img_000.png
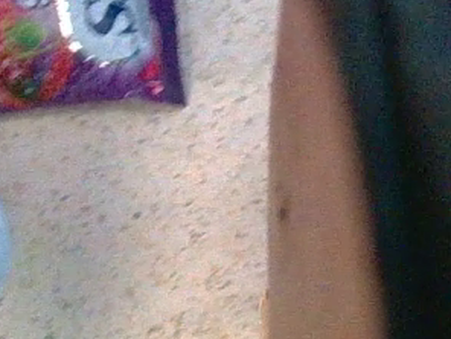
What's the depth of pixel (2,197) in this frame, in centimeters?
25.5
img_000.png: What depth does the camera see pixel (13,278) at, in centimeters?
25.3
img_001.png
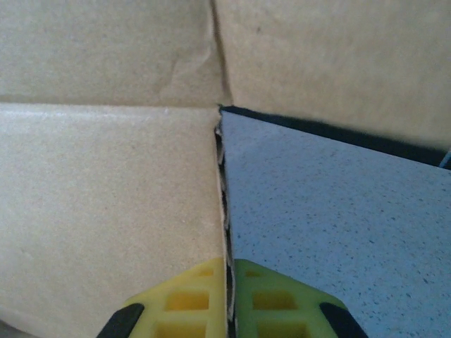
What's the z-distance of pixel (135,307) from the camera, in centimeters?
6.2
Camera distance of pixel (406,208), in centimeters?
33.0
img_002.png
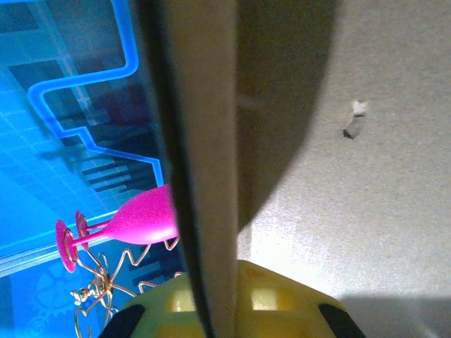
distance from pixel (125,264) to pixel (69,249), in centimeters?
47.1
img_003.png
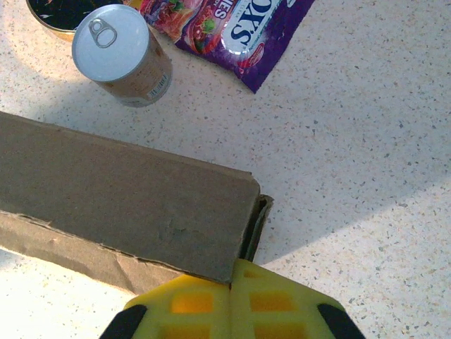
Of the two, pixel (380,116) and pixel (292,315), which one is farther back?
pixel (380,116)
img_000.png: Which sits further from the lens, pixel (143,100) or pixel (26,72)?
pixel (143,100)
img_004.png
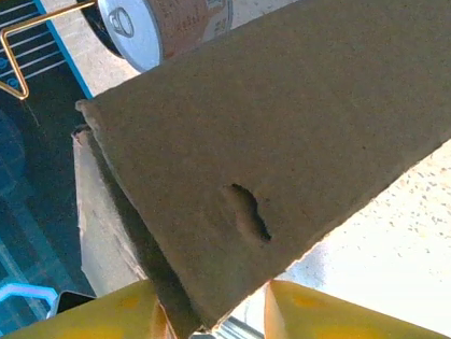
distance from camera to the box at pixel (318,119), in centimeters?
9.7
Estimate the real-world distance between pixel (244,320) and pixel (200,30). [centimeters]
50.0
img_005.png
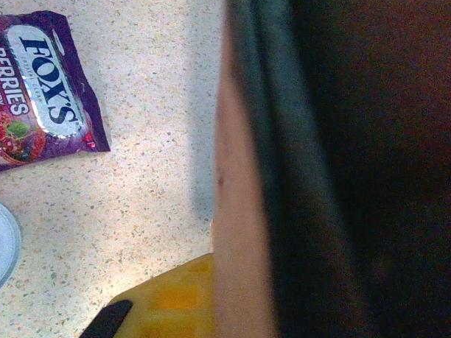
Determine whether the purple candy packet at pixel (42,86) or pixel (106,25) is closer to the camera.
purple candy packet at pixel (42,86)
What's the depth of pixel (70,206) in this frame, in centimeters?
25.4
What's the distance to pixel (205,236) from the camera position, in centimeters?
32.6
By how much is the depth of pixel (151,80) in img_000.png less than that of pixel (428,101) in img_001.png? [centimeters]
7.3
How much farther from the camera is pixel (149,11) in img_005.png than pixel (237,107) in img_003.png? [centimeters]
4.3
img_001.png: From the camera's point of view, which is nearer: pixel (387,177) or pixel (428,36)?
pixel (428,36)
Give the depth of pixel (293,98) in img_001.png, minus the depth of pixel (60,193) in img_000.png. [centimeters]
14.9
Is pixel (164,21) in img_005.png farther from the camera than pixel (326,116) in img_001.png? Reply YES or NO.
NO
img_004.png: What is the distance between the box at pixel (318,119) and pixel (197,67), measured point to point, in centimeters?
3.0
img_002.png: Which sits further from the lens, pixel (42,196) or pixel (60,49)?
pixel (42,196)
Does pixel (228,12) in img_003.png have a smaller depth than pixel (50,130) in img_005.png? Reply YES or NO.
NO
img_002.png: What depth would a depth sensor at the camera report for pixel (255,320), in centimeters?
5.8
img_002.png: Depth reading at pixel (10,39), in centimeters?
29.6
